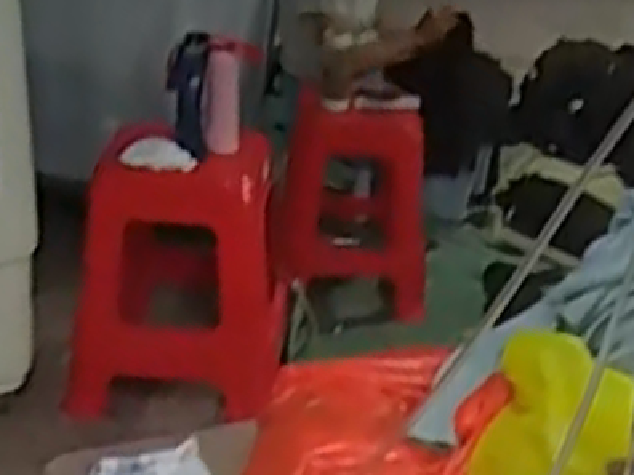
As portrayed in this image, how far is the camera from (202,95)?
2.149 m

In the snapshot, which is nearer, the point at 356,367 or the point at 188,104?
the point at 356,367

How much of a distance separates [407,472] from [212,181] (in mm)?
1072

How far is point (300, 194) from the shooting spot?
243.3 centimetres

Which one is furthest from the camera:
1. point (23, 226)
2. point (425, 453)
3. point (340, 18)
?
point (340, 18)

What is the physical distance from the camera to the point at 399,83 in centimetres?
278.1

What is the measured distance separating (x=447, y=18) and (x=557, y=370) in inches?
71.03

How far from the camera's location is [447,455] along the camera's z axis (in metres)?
1.210

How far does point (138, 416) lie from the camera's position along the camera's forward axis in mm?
2222

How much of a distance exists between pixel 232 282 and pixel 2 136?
0.528 m

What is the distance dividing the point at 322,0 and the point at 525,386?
1.914m

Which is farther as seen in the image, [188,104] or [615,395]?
[188,104]

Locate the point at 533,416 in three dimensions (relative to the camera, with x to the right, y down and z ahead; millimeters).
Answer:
(209, 173, 1122)

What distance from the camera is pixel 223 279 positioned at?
2266 millimetres

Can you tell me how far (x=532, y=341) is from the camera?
113.6 centimetres

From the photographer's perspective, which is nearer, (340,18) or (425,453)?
(425,453)

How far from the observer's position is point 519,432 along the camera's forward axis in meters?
1.163

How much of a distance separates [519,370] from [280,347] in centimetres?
125.2

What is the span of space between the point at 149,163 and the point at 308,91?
54.5cm

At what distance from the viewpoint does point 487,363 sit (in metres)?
1.249

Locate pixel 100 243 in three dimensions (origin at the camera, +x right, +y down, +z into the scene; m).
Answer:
(-0.386, 0.013, 2.175)

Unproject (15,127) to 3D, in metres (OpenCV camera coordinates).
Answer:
(-0.485, -0.177, 1.991)

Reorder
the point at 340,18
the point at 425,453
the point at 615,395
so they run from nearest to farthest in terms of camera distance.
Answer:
the point at 615,395 → the point at 425,453 → the point at 340,18
